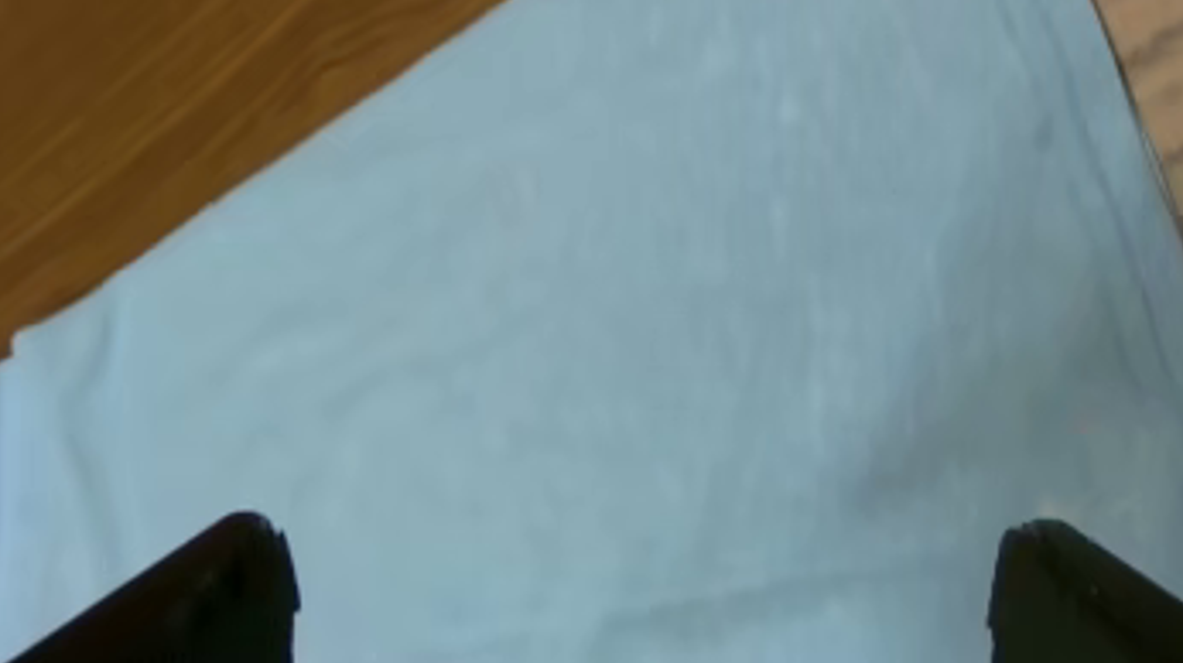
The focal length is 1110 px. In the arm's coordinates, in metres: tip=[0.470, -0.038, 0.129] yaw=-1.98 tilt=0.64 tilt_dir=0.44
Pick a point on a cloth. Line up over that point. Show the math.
Cloth: pixel (699, 312)
Where the gripper would land: (989, 341)
Error right in the picture ≈ -0.063 m
Error up in the picture ≈ 0.000 m
Picture right, in the arm's axes = (cos(yaw), sin(yaw)) = (cos(-1.98), sin(-1.98)) = (-0.398, -0.917)
Picture up, in the arm's axes = (-sin(yaw), cos(yaw)) = (0.917, -0.398)
Move = error right * picture right + error up * picture up = -0.063 * (-0.398, -0.917) + 0.000 * (0.917, -0.398) = (0.025, 0.058) m
Target = tip + move = (0.470, -0.038) + (0.025, 0.058) = (0.495, 0.020) m
Distance to move = sqrt(0.025^2 + 0.058^2) = 0.063 m
Lined up to begin with (within 0.02 m)? 0.063 >= 0.02, so no
